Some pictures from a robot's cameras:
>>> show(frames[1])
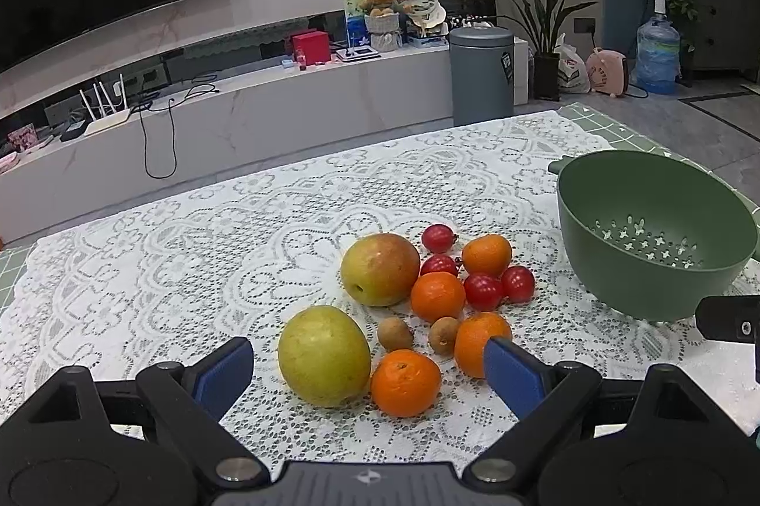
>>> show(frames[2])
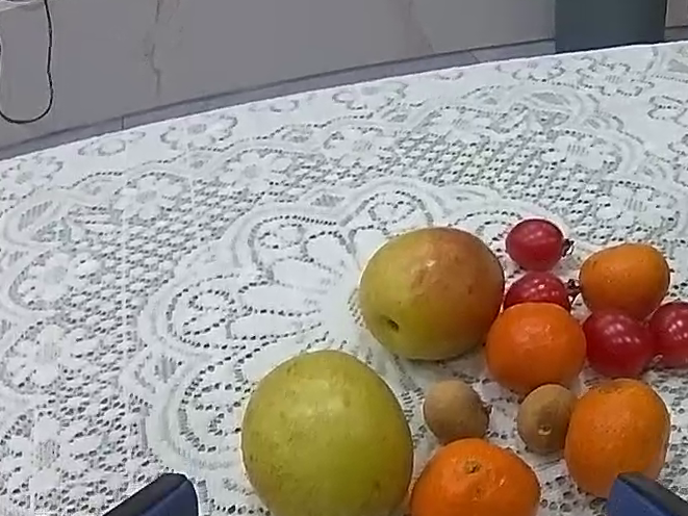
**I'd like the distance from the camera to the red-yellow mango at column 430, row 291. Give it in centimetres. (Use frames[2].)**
Roughly 33.8 cm

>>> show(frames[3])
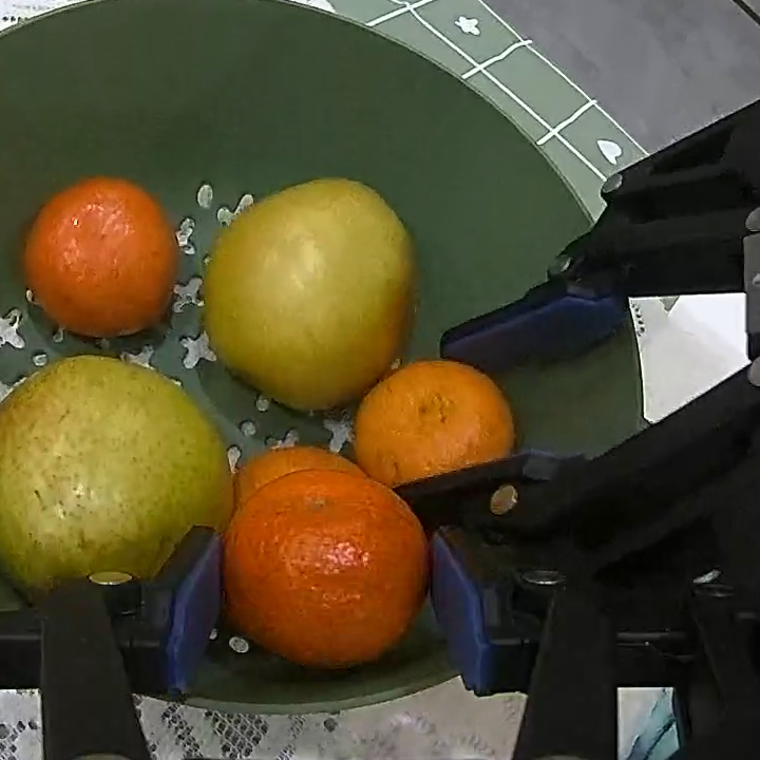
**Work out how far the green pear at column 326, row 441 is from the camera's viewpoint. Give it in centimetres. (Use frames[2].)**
Roughly 26.9 cm

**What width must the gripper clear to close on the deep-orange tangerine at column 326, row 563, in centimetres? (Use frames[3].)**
Roughly 4.1 cm

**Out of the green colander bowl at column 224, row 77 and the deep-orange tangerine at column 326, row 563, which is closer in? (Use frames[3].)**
The deep-orange tangerine

